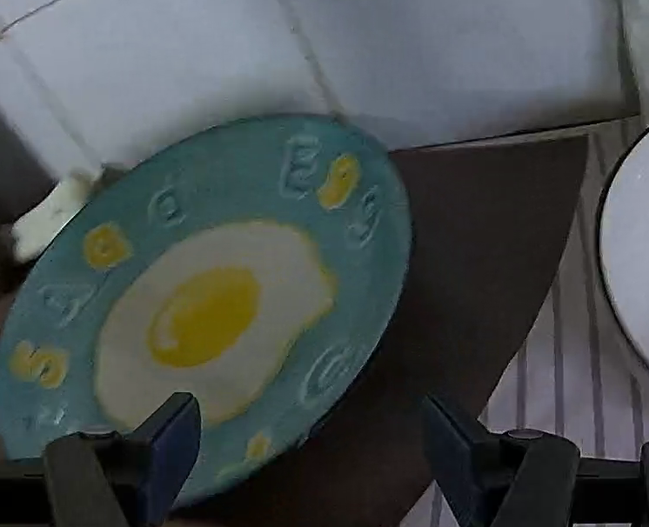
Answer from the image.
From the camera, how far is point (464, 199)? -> approx. 0.274 m
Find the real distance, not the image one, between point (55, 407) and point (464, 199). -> approx. 0.201 m
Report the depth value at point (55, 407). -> approx. 0.264 m
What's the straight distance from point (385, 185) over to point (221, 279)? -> approx. 0.088 m
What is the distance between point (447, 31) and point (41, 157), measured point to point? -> approx. 0.256 m
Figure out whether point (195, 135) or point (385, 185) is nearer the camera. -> point (385, 185)
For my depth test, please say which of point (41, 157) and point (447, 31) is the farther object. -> point (41, 157)
